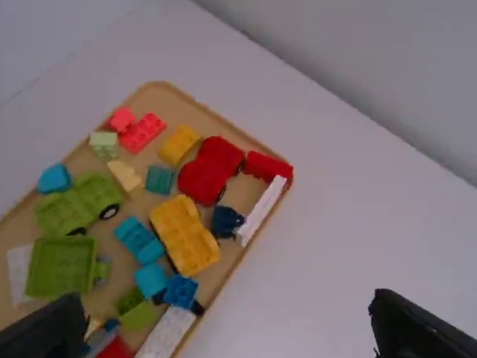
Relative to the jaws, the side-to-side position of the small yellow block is 7 cm left.
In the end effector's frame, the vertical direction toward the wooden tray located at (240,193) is down.
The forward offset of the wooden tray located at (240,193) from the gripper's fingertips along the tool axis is 32 cm.
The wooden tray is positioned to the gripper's right.
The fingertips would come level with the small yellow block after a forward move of 34 cm.
